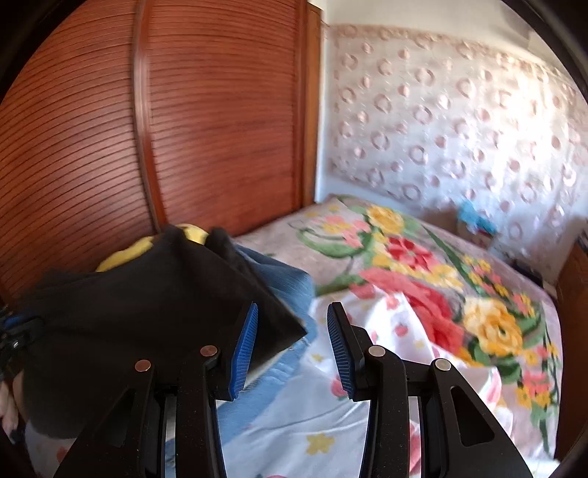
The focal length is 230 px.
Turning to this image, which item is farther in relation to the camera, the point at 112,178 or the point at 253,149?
the point at 253,149

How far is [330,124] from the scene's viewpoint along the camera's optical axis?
1.45 metres

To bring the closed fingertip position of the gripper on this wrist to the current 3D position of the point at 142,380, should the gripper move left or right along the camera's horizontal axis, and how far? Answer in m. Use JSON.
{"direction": "left", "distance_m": 0.047}

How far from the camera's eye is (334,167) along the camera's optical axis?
1.60 meters

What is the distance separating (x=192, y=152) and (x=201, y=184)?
139 millimetres

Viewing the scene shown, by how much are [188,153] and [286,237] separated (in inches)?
18.95

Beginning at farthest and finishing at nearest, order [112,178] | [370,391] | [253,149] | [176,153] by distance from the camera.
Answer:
[253,149]
[176,153]
[112,178]
[370,391]

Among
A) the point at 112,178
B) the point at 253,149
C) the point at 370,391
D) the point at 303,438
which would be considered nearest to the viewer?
the point at 370,391

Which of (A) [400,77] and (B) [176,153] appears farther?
(A) [400,77]

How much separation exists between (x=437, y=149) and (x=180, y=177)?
1380 mm

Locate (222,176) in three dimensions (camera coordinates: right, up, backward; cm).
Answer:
(-28.9, 32.7, -90.2)

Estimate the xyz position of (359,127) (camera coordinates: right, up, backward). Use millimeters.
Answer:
(462, 851, -1331)

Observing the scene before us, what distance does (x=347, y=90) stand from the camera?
4.067 ft

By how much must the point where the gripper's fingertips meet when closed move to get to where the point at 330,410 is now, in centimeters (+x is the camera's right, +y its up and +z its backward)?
(3.8, -11.9, -5.8)

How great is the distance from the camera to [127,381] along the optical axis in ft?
0.16

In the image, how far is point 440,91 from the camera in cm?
87.8

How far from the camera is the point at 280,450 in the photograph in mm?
147

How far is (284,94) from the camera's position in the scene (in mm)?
932

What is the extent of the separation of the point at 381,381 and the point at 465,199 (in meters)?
1.52

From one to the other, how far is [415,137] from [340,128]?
20.91 inches

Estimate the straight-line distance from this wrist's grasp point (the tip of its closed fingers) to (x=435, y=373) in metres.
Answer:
0.09

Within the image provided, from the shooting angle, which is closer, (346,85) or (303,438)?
(303,438)

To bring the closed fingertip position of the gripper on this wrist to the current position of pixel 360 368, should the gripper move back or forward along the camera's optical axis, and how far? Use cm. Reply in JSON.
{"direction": "back", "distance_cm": 6.4}

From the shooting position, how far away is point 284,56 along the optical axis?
81.1 centimetres

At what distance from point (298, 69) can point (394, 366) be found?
1.30 m

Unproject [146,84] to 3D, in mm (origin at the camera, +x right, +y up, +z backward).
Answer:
(-461, 540, -467)

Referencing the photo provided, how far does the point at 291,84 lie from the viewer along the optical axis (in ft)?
3.04
